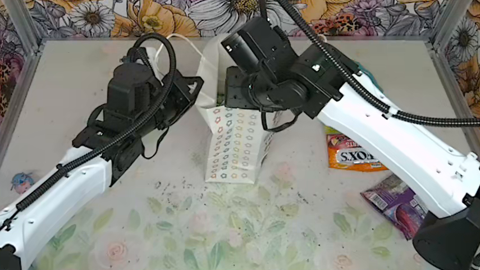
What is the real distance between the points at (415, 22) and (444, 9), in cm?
8.2
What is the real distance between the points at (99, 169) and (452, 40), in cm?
108.6
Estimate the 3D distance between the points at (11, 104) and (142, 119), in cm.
72.2
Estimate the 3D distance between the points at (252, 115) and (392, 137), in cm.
33.8
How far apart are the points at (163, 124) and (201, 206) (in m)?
0.29
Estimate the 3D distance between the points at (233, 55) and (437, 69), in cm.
85.8
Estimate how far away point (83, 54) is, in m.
1.25
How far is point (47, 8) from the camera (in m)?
1.20
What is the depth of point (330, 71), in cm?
50.4
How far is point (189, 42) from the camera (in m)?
0.80
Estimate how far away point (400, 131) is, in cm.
47.8
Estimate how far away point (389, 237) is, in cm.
87.8
